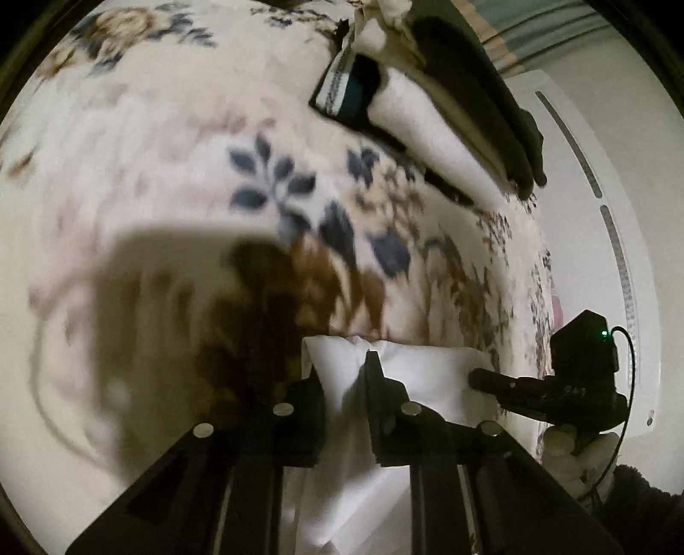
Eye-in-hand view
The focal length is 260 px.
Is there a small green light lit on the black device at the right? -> Yes, a small green light is lit on it.
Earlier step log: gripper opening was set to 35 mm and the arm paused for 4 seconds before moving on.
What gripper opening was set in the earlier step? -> 35 mm
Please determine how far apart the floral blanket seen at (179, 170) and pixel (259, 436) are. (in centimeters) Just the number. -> 14.9
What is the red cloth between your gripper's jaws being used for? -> The cloth at your question's spot is white, not red, and I can't tell what it's for.
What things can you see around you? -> I can see a patterned bedspread, a stack of folded fabric, a pale cloth at my jaws, another black gripper device with a cable, a gloved hand, and a white panel by the wall.
